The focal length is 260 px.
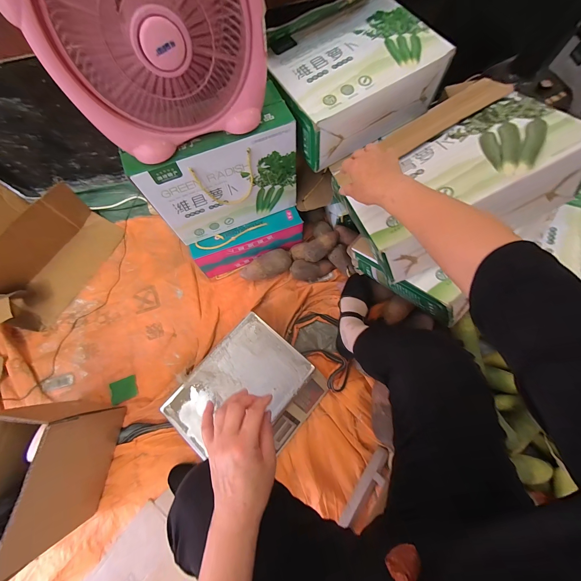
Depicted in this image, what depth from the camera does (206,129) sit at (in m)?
0.50

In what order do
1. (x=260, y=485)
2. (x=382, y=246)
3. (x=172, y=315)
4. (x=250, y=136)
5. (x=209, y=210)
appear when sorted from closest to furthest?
(x=260, y=485)
(x=382, y=246)
(x=250, y=136)
(x=209, y=210)
(x=172, y=315)

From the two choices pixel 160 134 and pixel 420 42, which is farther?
pixel 420 42

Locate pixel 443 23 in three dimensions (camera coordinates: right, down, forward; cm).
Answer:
(47.5, -83.1, 79.9)

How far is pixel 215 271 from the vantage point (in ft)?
2.81

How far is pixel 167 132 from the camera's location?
1.590 feet

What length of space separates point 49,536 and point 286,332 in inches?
26.01

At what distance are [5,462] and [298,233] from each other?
2.922 ft

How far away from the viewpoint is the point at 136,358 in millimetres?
787

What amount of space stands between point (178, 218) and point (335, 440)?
0.71m

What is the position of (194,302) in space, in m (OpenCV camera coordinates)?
(-0.308, 0.039, 0.824)

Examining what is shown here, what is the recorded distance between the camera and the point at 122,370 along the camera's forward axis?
78.3 cm

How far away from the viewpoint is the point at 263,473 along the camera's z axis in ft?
0.93

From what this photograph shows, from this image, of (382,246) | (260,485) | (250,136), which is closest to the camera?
(260,485)

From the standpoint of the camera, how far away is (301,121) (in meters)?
0.56

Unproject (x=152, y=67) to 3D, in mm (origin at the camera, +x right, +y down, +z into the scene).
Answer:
(-204, -329, 379)

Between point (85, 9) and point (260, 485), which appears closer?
point (260, 485)

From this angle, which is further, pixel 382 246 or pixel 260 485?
pixel 382 246

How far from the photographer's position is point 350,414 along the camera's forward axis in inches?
28.19

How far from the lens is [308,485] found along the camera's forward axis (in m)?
0.66

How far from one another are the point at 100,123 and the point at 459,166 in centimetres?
62.6

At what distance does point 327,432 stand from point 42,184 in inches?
49.25

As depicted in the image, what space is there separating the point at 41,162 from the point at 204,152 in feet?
2.34
